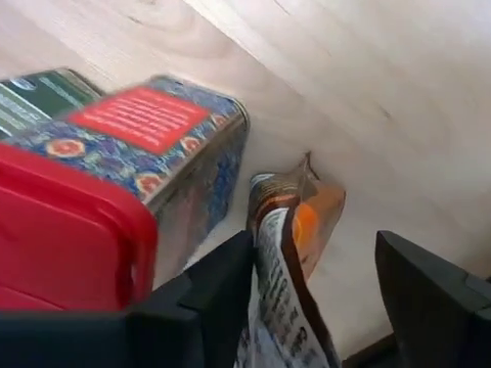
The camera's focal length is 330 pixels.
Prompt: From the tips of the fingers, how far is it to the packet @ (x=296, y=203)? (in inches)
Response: roughly 0.5 inches

